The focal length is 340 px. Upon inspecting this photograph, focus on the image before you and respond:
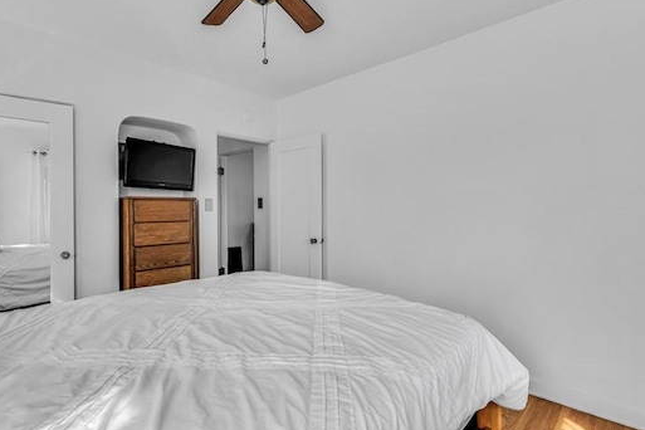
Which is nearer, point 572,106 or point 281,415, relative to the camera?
point 281,415

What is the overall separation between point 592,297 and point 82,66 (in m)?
3.90

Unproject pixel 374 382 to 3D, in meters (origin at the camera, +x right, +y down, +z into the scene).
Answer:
(0.13, 0.45, 0.95)

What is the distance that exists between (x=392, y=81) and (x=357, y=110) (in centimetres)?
43

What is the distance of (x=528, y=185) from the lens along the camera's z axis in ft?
8.08

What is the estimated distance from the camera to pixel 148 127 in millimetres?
3244

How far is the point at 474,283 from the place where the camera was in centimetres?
271

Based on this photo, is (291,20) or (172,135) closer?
(291,20)

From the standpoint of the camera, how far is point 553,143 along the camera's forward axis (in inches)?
93.1

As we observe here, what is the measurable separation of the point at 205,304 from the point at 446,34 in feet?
8.45

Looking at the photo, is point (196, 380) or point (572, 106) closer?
point (196, 380)

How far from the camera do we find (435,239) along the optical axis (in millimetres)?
2910

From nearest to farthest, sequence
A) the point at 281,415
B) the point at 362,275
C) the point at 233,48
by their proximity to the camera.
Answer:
1. the point at 281,415
2. the point at 233,48
3. the point at 362,275

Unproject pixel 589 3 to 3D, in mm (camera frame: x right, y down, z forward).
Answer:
(1638, -1316, 2218)

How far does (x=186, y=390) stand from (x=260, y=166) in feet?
14.0

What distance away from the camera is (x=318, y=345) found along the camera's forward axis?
1154mm

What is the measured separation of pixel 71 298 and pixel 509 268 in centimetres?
320

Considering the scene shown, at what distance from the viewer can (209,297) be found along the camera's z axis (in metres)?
1.70

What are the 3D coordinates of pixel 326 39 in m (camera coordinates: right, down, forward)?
(0.02, -1.38, 2.65)

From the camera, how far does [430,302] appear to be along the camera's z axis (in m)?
2.94

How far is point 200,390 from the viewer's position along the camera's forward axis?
85 centimetres

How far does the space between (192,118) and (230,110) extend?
0.47m

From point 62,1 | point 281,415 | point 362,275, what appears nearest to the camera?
point 281,415
